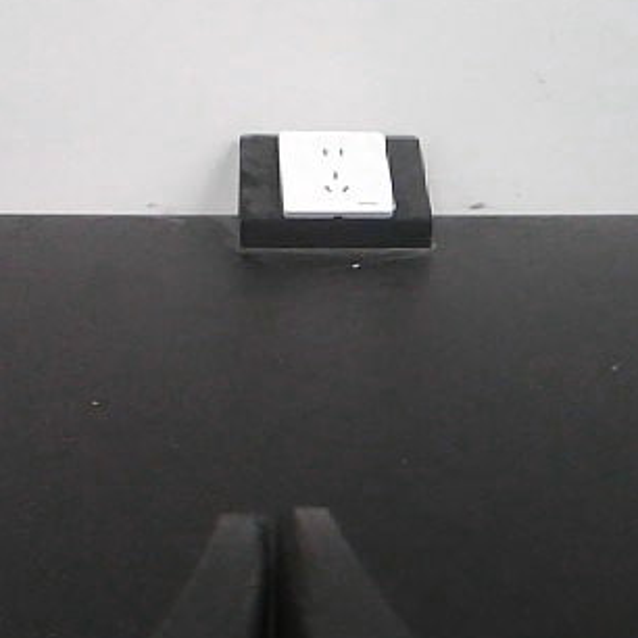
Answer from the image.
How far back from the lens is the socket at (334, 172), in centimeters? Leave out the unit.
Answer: 78.4
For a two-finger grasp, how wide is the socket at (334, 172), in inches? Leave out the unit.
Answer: 3.3
